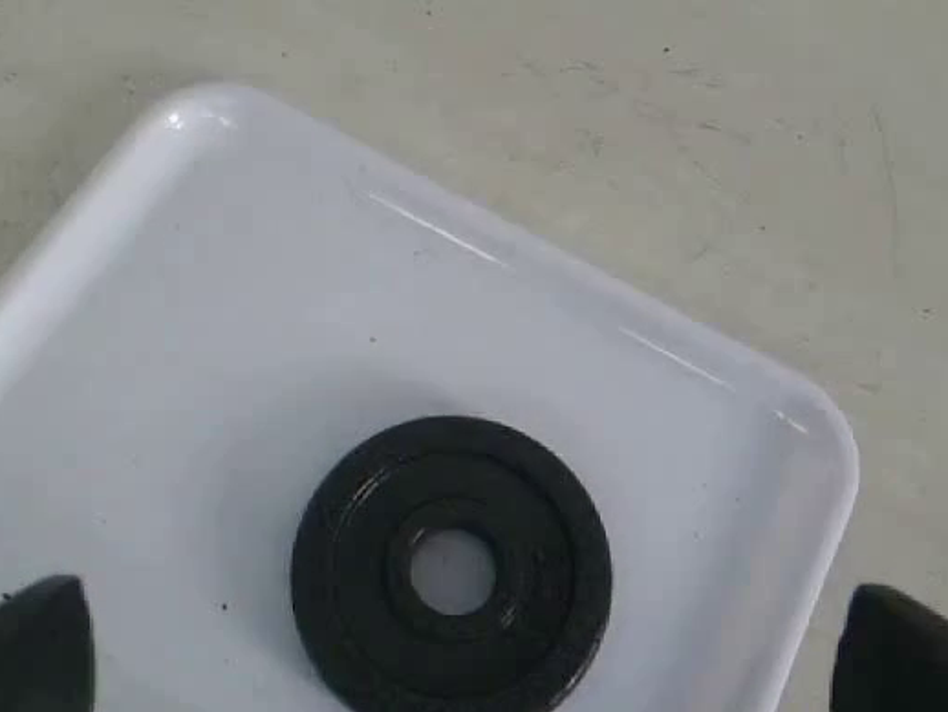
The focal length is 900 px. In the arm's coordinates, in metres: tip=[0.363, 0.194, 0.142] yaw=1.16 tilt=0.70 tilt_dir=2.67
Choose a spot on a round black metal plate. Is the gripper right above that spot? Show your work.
Round black metal plate: pixel (440, 678)
Where the gripper would land: (441, 682)
Offset right in the picture ≈ 0.000 m
Offset up in the picture ≈ 0.001 m
Picture right, in the arm's axes = (cos(yaw), sin(yaw)) = (cos(1.16), sin(1.16)) = (0.399, 0.917)
Picture up, in the arm's axes = (-sin(yaw), cos(yaw)) = (-0.917, 0.399)
Move = offset right × picture right + offset up × picture up = 0.000 × (0.399, 0.917) + 0.001 × (-0.917, 0.399) = (-0.001, 0.000) m
Goal = tip + move = (0.363, 0.194) + (-0.001, 0.000) = (0.362, 0.194) m
Length of the move = √((-0.001)² + 0.000²) = 0.001 m
Lined up (within 0.02 m)? 0.001 < 0.02, so yes
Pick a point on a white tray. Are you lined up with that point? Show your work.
White tray: pixel (253, 293)
Where the gripper would land: (441, 682)
Offset right in the picture ≈ -0.065 m
Offset up in the picture ≈ 0.122 m
Picture right, in the arm's axes = (cos(yaw), sin(yaw)) = (cos(1.16), sin(1.16)) = (0.399, 0.917)
Picture up, in the arm's axes = (-sin(yaw), cos(yaw)) = (-0.917, 0.399)
Move = offset right × picture right + offset up × picture up = -0.065 × (0.399, 0.917) + 0.122 × (-0.917, 0.399) = (-0.138, -0.011) m
Goal = tip + move = (0.363, 0.194) + (-0.138, -0.011) = (0.225, 0.183) m
Length of the move = √((-0.138)² + (-0.011)²) = 0.138 m
Lined up (within 0.02 m)? 0.138 ≥ 0.02, so no
